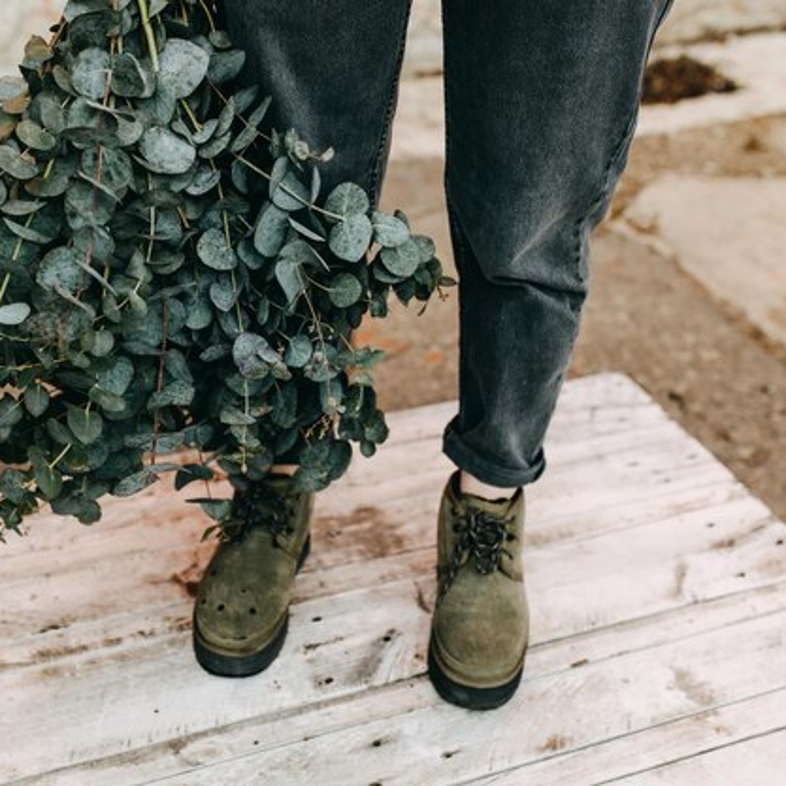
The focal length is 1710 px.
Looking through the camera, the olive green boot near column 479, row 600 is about 188 cm away.
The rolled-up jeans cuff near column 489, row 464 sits 186 cm from the camera.
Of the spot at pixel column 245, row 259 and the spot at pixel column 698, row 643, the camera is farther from the spot at pixel column 698, row 643.
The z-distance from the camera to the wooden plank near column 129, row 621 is 194 cm.
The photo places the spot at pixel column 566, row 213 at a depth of 170 cm.
